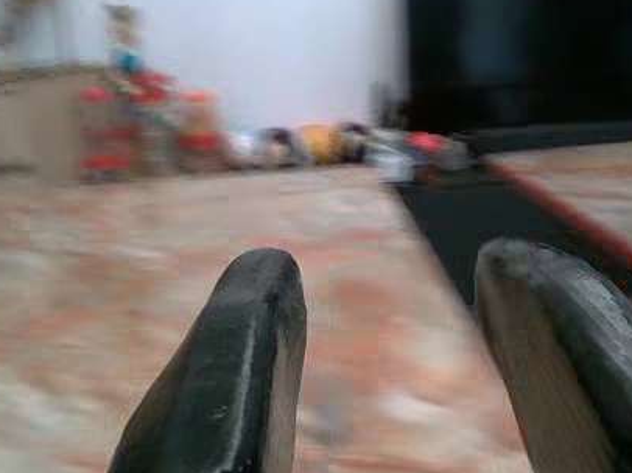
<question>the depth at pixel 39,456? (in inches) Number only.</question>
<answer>14.0</answer>
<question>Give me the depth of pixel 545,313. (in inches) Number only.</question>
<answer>2.9</answer>
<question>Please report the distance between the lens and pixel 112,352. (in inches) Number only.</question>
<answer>18.4</answer>
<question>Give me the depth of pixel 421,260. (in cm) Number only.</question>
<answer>59.3</answer>
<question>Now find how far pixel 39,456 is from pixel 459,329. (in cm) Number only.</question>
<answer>28.2</answer>
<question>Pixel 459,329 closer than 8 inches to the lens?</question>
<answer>No.</answer>
